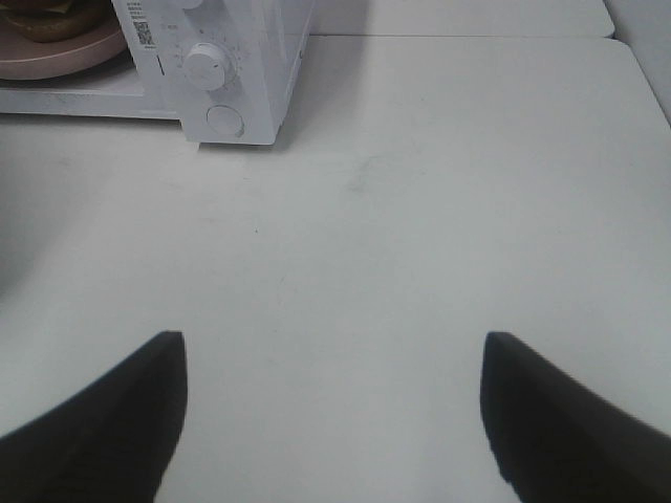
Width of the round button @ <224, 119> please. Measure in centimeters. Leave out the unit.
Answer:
3.6
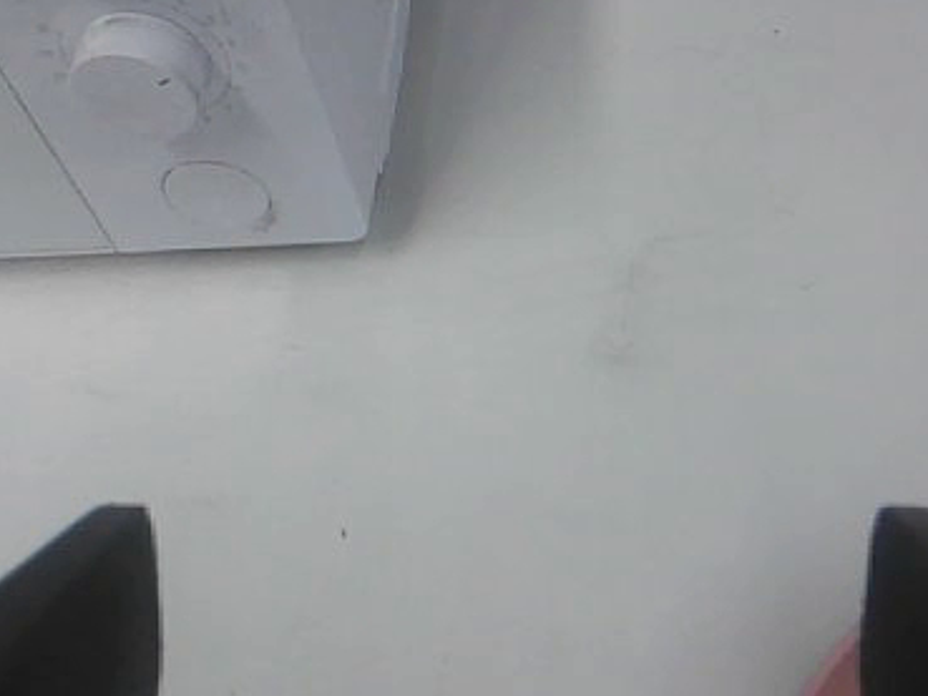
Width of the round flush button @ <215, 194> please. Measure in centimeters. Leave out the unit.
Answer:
3.5
